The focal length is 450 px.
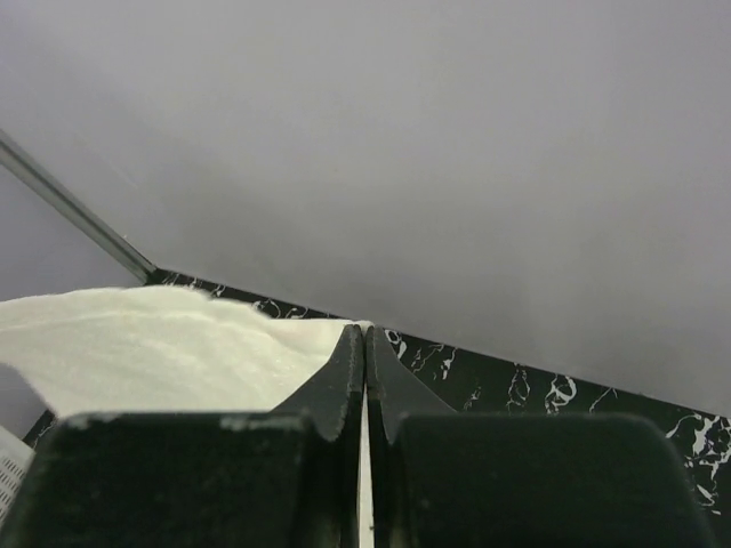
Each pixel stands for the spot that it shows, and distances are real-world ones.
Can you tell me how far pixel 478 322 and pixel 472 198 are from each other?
7.71 inches

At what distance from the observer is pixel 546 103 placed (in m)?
0.246

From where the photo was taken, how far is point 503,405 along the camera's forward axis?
50.3 centimetres

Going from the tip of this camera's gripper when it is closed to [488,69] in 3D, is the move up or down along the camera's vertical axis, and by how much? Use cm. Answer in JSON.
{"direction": "up", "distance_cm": 13.4}

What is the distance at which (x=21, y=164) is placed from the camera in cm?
64.3

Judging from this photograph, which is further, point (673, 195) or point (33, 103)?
point (33, 103)

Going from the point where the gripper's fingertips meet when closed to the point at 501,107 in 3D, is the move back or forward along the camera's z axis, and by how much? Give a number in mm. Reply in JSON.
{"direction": "forward", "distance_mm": 111}

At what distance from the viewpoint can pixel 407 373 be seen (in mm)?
101

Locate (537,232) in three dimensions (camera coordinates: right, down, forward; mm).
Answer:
(126, -35, 335)

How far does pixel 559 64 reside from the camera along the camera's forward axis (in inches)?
8.88

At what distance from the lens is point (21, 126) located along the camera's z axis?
0.570 metres

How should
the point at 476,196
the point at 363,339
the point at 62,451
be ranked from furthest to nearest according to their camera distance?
the point at 476,196, the point at 363,339, the point at 62,451

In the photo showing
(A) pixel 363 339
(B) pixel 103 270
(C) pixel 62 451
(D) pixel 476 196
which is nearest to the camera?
(C) pixel 62 451

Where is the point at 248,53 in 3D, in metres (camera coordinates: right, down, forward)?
(-0.084, -0.156, 0.306)

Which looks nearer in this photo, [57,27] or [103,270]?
[57,27]

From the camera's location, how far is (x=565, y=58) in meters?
0.222

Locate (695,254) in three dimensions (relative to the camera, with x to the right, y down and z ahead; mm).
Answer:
(212, -16, 289)

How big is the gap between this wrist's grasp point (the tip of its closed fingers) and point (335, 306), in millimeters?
481

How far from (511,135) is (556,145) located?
2.7cm

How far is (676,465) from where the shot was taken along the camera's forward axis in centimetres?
3.2

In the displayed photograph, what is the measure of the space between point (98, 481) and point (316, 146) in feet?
1.145

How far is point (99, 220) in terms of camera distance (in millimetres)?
751

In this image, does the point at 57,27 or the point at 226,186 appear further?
the point at 226,186

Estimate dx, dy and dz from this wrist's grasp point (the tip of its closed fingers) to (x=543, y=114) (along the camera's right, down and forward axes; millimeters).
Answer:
(100, -113, 104)

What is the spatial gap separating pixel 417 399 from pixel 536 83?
0.705 feet

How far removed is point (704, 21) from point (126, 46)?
38.2cm

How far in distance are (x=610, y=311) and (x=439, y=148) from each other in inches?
8.14
